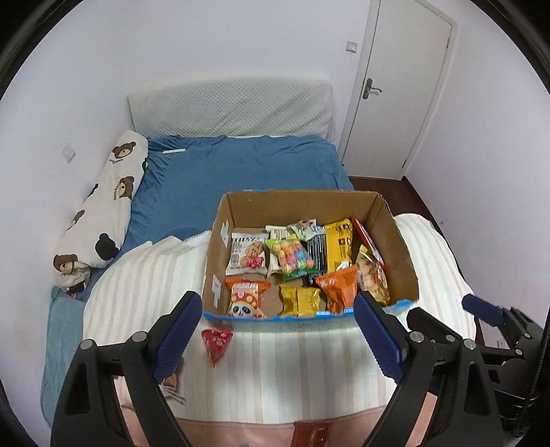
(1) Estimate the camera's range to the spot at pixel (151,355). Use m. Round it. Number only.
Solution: 0.06
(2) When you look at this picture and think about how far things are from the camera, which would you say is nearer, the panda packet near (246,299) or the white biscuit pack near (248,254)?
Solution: panda packet
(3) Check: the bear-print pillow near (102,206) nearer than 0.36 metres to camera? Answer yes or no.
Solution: no
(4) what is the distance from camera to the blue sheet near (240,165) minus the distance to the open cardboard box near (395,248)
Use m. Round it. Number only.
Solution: 0.87
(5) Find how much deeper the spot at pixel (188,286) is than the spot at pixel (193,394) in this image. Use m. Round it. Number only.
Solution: 0.13
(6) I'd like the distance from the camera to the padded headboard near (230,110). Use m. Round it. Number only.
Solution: 1.34
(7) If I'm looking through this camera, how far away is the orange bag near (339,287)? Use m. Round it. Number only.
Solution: 0.34
